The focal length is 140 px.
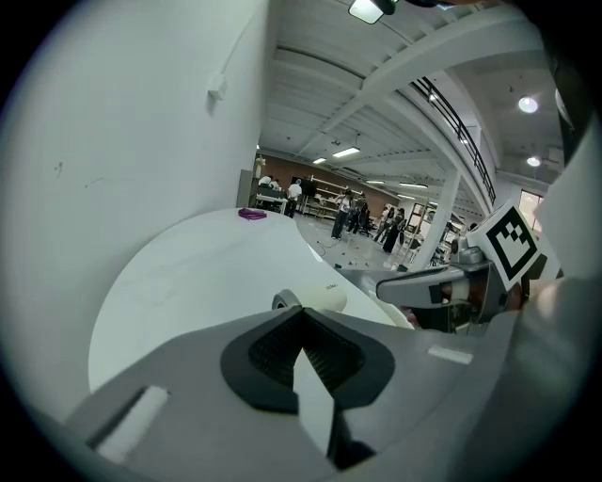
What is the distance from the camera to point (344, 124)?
2508mm

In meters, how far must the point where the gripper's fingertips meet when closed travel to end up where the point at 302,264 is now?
0.327

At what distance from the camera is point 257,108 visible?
1.258 metres

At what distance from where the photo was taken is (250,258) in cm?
39.0

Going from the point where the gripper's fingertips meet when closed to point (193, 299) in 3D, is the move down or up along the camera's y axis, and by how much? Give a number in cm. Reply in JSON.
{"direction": "down", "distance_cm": 5.7}

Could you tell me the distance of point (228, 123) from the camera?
2.218 ft

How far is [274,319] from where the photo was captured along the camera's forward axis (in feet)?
0.252

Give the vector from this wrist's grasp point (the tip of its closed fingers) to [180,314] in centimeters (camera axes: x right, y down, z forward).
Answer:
(-20.1, 7.0, 6.1)

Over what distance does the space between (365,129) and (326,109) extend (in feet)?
3.134

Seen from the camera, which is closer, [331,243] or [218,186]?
[218,186]

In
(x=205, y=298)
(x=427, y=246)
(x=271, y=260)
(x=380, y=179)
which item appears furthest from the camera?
(x=380, y=179)

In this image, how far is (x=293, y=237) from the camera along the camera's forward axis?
0.637 m

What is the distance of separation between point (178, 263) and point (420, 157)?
4.181 m

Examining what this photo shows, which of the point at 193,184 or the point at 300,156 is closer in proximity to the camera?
the point at 193,184

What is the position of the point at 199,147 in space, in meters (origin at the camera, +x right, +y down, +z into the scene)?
(-0.432, -0.394, 0.475)

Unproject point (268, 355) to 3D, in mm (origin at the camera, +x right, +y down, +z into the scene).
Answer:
(-16, 61, 61)

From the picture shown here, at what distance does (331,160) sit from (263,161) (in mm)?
3727

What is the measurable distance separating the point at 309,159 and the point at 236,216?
17.392 ft

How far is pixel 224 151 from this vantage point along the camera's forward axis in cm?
76.7

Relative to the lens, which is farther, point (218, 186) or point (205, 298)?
point (218, 186)

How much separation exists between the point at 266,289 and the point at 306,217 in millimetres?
5470

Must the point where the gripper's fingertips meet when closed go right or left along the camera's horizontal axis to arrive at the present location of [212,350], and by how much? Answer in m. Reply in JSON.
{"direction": "left", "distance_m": 0.046}

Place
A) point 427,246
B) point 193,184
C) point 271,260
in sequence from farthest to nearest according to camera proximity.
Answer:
point 427,246
point 193,184
point 271,260

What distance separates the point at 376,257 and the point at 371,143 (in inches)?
120.38

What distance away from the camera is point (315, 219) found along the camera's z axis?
18.405ft

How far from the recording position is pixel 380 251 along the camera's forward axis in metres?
4.272

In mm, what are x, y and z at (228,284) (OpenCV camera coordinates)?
(-151, 98, 272)
